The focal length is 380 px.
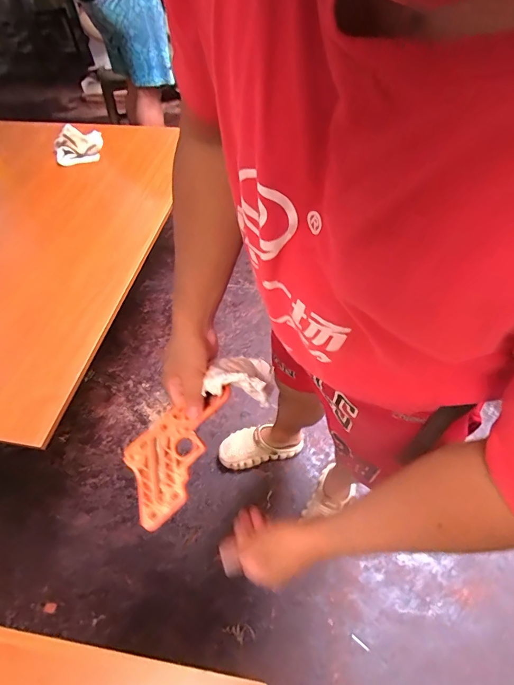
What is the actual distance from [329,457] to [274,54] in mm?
1181

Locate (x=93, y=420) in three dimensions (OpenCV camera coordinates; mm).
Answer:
(-598, 285, 1377)

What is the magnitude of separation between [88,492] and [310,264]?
124.2 cm

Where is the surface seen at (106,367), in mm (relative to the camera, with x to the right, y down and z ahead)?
(-611, 102, 1525)

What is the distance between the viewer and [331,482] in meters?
1.092

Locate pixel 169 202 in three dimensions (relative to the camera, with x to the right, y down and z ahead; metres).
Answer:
(-0.295, -0.471, 1.268)

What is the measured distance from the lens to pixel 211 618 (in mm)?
1003

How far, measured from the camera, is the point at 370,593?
3.341 ft

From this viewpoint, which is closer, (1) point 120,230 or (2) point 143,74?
(1) point 120,230

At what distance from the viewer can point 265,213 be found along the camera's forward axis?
28.5 centimetres

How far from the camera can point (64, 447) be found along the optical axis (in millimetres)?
1323

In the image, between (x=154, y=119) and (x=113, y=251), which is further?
(x=154, y=119)

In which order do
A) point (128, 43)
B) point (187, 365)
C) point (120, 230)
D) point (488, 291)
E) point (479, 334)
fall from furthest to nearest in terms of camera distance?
1. point (128, 43)
2. point (120, 230)
3. point (187, 365)
4. point (479, 334)
5. point (488, 291)

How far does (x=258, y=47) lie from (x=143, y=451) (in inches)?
16.31

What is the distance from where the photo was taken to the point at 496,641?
0.939 meters

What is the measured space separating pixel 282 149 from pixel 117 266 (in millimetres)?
922

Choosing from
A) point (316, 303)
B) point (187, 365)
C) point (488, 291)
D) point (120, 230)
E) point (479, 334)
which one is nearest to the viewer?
point (488, 291)

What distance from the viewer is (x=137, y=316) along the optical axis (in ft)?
5.518

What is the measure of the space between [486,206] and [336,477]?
1053mm

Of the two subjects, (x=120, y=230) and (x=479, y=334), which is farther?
(x=120, y=230)

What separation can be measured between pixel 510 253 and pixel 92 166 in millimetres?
1610

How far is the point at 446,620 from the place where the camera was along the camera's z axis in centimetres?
97.7

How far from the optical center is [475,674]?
35.83 inches
